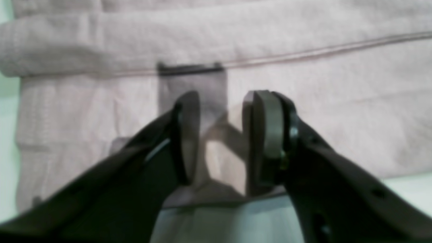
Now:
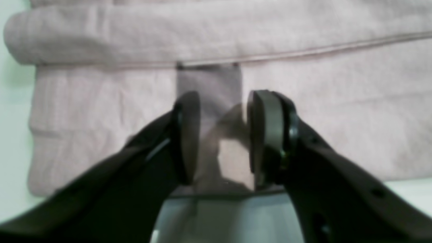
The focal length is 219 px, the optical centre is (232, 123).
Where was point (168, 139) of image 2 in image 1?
on the gripper
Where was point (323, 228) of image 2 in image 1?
on the gripper
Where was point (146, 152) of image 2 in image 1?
on the gripper
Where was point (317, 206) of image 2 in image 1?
on the gripper
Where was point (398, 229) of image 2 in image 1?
on the gripper
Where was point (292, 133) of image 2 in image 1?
on the gripper
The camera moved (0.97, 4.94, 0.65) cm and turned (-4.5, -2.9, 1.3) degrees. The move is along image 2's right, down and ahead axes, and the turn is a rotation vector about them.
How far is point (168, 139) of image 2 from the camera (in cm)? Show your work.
Same point in image 1: it moves with the camera, so can't triangulate
Depth ~ 8.5 cm
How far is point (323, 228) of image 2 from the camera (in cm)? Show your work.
Same point in image 1: it moves with the camera, so can't triangulate
Depth ~ 7.1 cm
